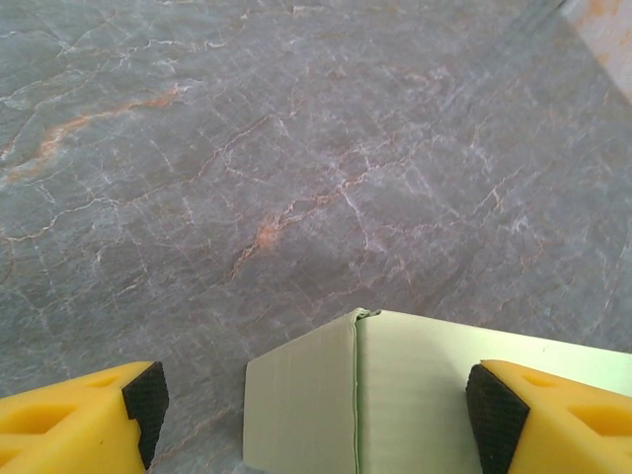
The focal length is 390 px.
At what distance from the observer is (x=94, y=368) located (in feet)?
0.501

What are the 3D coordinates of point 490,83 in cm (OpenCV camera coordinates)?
(17.8, -15.4, 38.3)

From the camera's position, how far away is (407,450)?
8.4 centimetres

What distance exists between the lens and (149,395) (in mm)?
86

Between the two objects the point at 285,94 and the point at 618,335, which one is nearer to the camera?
the point at 285,94

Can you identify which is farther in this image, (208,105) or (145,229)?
(208,105)

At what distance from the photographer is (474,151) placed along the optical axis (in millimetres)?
320

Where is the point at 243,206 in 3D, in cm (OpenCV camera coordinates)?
(-3.7, -1.7, 21.1)

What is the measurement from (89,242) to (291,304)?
0.322ft

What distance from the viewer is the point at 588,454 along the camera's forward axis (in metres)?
0.055

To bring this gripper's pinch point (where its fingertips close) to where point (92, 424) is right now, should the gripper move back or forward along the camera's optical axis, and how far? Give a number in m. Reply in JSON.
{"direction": "back", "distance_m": 0.029}

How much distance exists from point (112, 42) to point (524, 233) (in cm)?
31.2

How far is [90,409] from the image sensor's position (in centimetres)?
6.7

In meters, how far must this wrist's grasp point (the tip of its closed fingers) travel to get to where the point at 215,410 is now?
0.089

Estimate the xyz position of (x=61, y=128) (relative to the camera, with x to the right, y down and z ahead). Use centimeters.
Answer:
(-12.4, -5.4, 19.1)

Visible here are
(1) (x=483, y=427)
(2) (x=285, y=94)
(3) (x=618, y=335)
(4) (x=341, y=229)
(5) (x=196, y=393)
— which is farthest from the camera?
(3) (x=618, y=335)

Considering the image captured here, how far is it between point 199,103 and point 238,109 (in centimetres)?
2.3

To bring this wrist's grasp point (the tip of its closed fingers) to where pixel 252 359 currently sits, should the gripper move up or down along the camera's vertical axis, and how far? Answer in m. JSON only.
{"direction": "down", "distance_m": 0.021}

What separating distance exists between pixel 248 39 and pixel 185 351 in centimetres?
21.6

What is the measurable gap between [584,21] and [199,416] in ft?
2.486

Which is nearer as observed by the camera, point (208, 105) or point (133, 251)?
point (133, 251)

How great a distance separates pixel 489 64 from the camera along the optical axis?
15.78 inches

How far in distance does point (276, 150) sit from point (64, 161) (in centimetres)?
11.2

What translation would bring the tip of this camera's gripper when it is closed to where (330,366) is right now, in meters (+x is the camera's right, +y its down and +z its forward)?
(0.004, -0.001, 0.008)

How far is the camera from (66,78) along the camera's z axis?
0.204 m

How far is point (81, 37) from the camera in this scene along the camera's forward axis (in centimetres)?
21.9

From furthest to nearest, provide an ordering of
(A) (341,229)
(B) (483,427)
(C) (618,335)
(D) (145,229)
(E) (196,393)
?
(C) (618,335), (A) (341,229), (D) (145,229), (E) (196,393), (B) (483,427)
